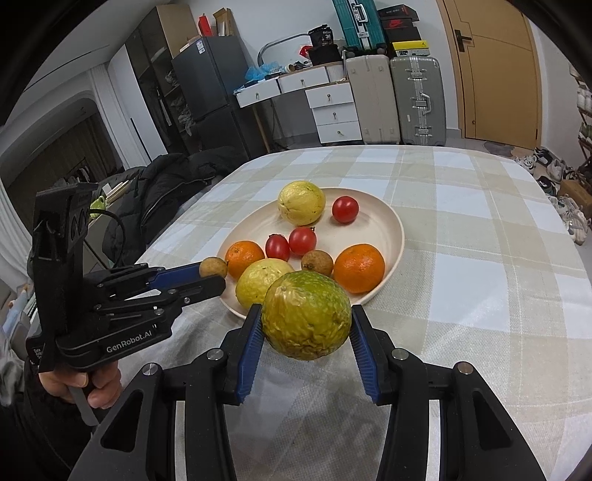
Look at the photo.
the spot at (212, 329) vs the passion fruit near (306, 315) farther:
the spot at (212, 329)
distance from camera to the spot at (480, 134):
1392 millimetres
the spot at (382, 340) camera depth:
86 millimetres
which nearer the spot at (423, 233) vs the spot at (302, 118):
the spot at (423, 233)
